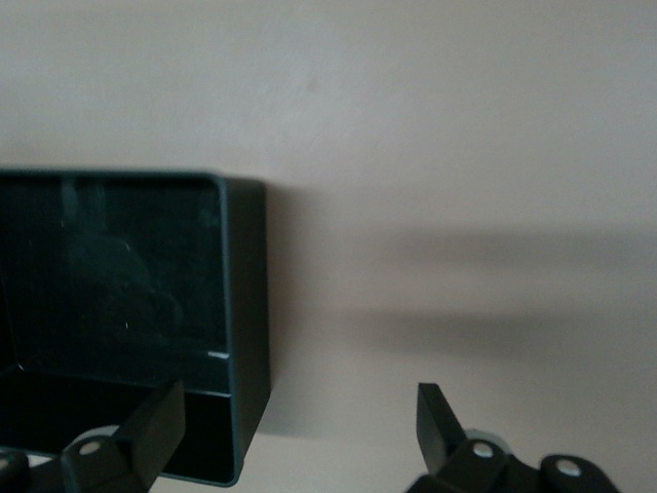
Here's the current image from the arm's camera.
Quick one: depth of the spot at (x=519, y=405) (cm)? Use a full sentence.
Relative to the camera, the spot at (x=519, y=405) sits at a depth of 35 cm.

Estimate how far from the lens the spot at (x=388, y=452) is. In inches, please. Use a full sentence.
The depth of the spot at (x=388, y=452) is 15 in.

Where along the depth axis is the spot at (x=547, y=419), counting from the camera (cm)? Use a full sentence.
The spot at (x=547, y=419) is at a depth of 35 cm.

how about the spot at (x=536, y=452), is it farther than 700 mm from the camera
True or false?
False.

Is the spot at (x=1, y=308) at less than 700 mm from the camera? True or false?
True.

